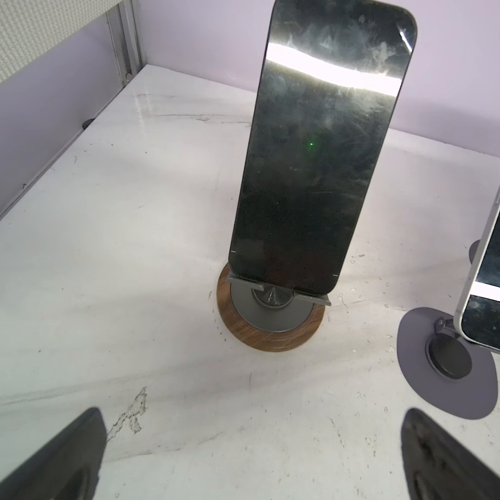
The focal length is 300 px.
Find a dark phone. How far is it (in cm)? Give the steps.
Position in the image: (321, 149)
Endpoints: (250, 132), (378, 156)
Apparent size = sqrt((378 - 250)**2 + (156 - 132)**2) = 130 px
Physical size ~ 7.1 cm
Distance from the camera = focal length * physical size / apparent size = 300 * 7.1 / 130 = 16.4 cm
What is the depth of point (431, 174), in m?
0.38
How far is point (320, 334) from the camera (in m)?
0.25
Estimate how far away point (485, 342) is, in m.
0.18
